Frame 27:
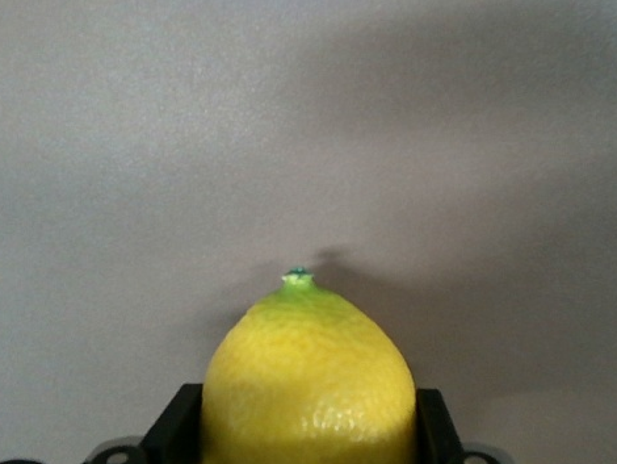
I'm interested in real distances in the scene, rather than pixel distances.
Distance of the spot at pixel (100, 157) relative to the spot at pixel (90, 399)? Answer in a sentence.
distance from the spot at pixel (90, 399) to the spot at pixel (100, 157) is roughly 9 centimetres

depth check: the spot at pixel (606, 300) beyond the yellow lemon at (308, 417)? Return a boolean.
True

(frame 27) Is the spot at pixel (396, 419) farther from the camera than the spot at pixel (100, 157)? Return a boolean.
False

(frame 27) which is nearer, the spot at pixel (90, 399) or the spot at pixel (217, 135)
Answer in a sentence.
Between the spot at pixel (90, 399) and the spot at pixel (217, 135), the one closer to the camera is the spot at pixel (217, 135).

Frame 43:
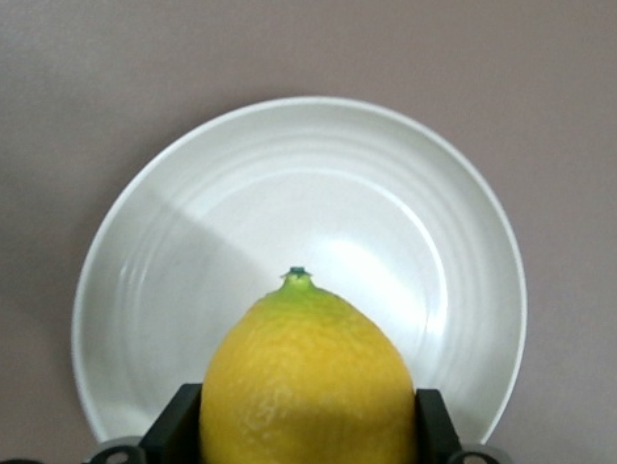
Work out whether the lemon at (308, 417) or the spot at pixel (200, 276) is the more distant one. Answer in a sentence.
Of the lemon at (308, 417) and the spot at pixel (200, 276), the camera is farther from the spot at pixel (200, 276).

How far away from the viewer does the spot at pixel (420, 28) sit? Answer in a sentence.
Looking through the camera, the spot at pixel (420, 28) is about 24 centimetres away.

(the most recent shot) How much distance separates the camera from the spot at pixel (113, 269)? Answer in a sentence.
Along the camera's viewing axis, the spot at pixel (113, 269) is 21 centimetres out.

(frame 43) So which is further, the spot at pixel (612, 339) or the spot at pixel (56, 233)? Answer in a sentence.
Given the spot at pixel (612, 339) and the spot at pixel (56, 233), the farther one from the lens is the spot at pixel (612, 339).

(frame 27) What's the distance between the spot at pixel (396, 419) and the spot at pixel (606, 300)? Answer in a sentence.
The 3D distance between the spot at pixel (396, 419) and the spot at pixel (606, 300) comes to 8 centimetres.

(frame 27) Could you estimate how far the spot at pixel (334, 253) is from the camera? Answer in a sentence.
The z-distance from the camera to the spot at pixel (334, 253) is 16 centimetres.

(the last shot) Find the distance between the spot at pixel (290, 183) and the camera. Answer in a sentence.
The range from the camera to the spot at pixel (290, 183) is 23 centimetres.

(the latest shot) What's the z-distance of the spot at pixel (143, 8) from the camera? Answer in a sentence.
The distance between the lens and the spot at pixel (143, 8) is 22 centimetres.

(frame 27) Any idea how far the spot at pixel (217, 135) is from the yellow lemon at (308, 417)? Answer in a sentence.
The actual distance between the spot at pixel (217, 135) and the yellow lemon at (308, 417) is close to 8 centimetres.

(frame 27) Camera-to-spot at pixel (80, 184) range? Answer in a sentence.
From the lens, the spot at pixel (80, 184) is about 17 centimetres away.

